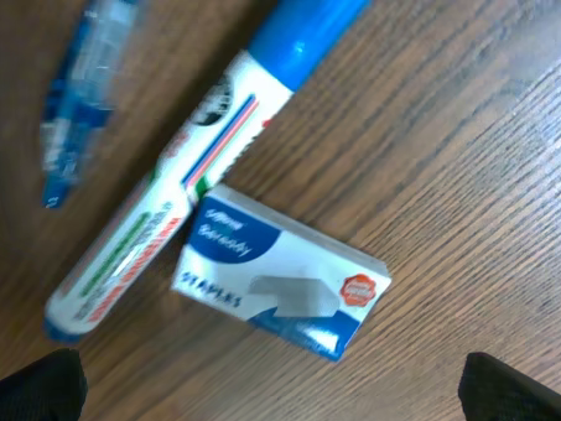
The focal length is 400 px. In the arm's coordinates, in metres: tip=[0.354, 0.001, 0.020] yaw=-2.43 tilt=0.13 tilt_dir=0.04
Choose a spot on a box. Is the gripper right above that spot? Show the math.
Box: pixel (265, 270)
Spot straight below the gripper: (279, 329)
Error right in the picture ≈ -0.003 m
Error up in the picture ≈ 0.017 m
Picture right, in the arm's axes = (cos(yaw), sin(yaw)) = (cos(-2.43), sin(-2.43)) = (-0.757, -0.653)
Picture up, in the arm's axes = (-sin(yaw), cos(yaw)) = (0.653, -0.757)
Move = error right × picture right + error up × picture up = -0.003 × (-0.757, -0.653) + 0.017 × (0.653, -0.757) = (0.013, -0.011) m
New position = tip + move = (0.354, 0.001) + (0.013, -0.011) = (0.367, -0.010) m
Length of the move = √(0.013² + (-0.011)²) = 0.017 m
Lined up (within 0.02 m)? 0.017 < 0.02, so yes
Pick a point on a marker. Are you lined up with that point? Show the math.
Marker: pixel (306, 25)
Spot straight below the gripper: (279, 329)
Error right in the picture ≈ 0.006 m
Error up in the picture ≈ 0.076 m
Picture right, in the arm's axes = (cos(yaw), sin(yaw)) = (cos(-2.43), sin(-2.43)) = (-0.757, -0.653)
Picture up, in the arm's axes = (-sin(yaw), cos(yaw)) = (0.653, -0.757)
Move = error right × picture right + error up × picture up = 0.006 × (-0.757, -0.653) + 0.076 × (0.653, -0.757) = (0.045, -0.061) m
New position = tip + move = (0.354, 0.001) + (0.045, -0.061) = (0.399, -0.060) m
Length of the move = √(0.045² + (-0.061)²) = 0.076 m
Lined up (within 0.02 m)? 0.076 ≥ 0.02, so no
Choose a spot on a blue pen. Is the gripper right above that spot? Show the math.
Blue pen: pixel (77, 110)
Spot straight below the gripper: (279, 329)
Error right in the picture ≈ -0.052 m
Error up in the picture ≈ 0.057 m
Picture right, in the arm's axes = (cos(yaw), sin(yaw)) = (cos(-2.43), sin(-2.43)) = (-0.757, -0.653)
Picture up, in the arm's axes = (-sin(yaw), cos(yaw)) = (0.653, -0.757)
Move = error right × picture right + error up × picture up = -0.052 × (-0.757, -0.653) + 0.057 × (0.653, -0.757) = (0.077, -0.009) m
New position = tip + move = (0.354, 0.001) + (0.077, -0.009) = (0.431, -0.008) m
Length of the move = √(0.077² + (-0.009)²) = 0.078 m
Lined up (within 0.02 m)? 0.078 ≥ 0.02, so no
